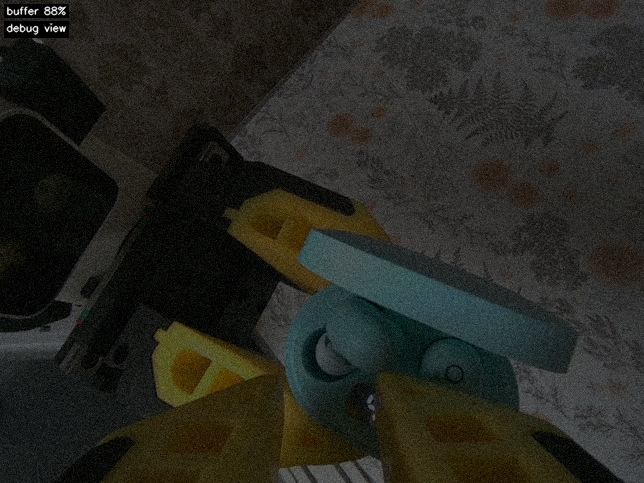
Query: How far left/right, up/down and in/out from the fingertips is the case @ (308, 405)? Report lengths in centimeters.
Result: It needs 0.5 cm left, 1.0 cm down and 0.5 cm forward.
